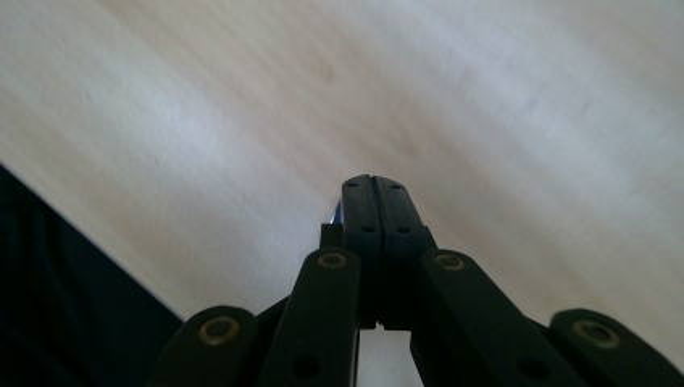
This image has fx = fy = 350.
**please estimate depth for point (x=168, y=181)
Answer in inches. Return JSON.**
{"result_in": 6.5}

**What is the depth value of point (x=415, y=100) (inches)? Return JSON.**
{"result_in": 6.0}

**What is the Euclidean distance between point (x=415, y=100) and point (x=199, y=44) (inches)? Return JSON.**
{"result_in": 3.9}

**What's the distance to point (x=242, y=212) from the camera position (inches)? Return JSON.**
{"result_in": 6.4}

